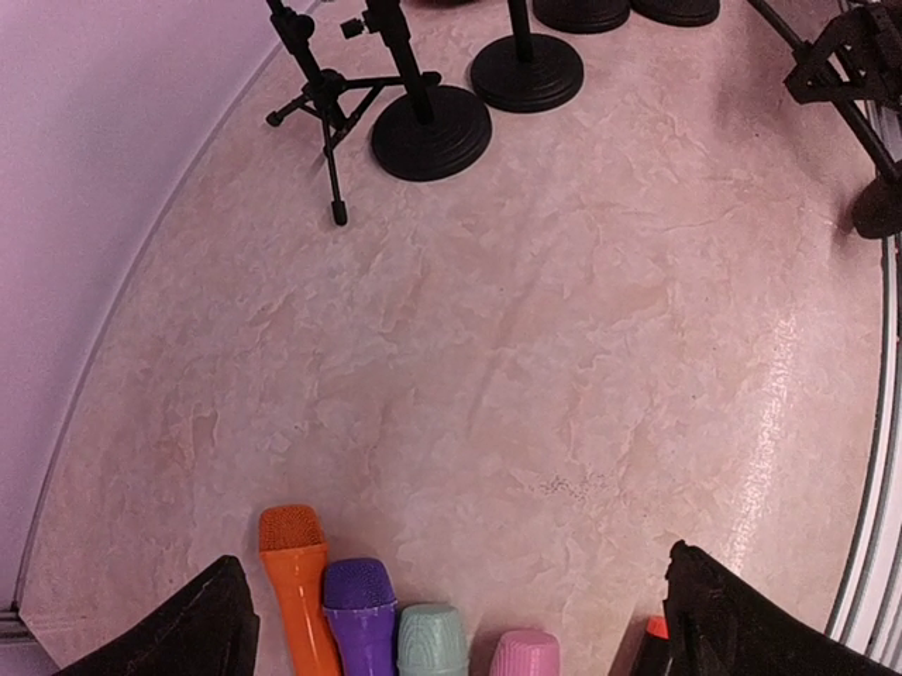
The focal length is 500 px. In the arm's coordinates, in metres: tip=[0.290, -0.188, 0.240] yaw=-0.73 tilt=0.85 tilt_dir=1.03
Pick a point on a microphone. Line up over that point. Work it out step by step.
Microphone: at (358, 595)
Spot straight below the gripper: (533, 540)
Error right in the image: about -0.104 m
Error up in the image: about -0.032 m
Image right, in the arm's axes = (cos(yaw), sin(yaw)) = (cos(-0.73), sin(-0.73)) = (0.745, -0.667)
Image up, in the arm's axes = (-sin(yaw), cos(yaw)) = (0.667, 0.745)
Move = error right * image right + error up * image up = -0.104 * (0.745, -0.667) + (-0.032) * (0.667, 0.745) = (-0.099, 0.046) m
Target = tip + move = (0.290, -0.188) + (-0.099, 0.046) = (0.191, -0.142) m
Distance to move = sqrt((-0.099)^2 + 0.046^2) = 0.109 m
Lined up to begin with (within 0.02 m)? 0.109 >= 0.02, so no
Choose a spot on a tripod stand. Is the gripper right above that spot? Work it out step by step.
Tripod stand: at (317, 99)
Spot straight below the gripper: (533, 540)
Error right in the image: about -0.150 m
Error up in the image: about 0.355 m
Image right, in the arm's axes = (cos(yaw), sin(yaw)) = (cos(-0.73), sin(-0.73)) = (0.745, -0.667)
Image up, in the arm's axes = (-sin(yaw), cos(yaw)) = (0.667, 0.745)
Move = error right * image right + error up * image up = -0.150 * (0.745, -0.667) + 0.355 * (0.667, 0.745) = (0.125, 0.365) m
Target = tip + move = (0.290, -0.188) + (0.125, 0.365) = (0.415, 0.177) m
Distance to move = sqrt(0.125^2 + 0.365^2) = 0.386 m
Lined up (within 0.02 m)? 0.386 >= 0.02, so no
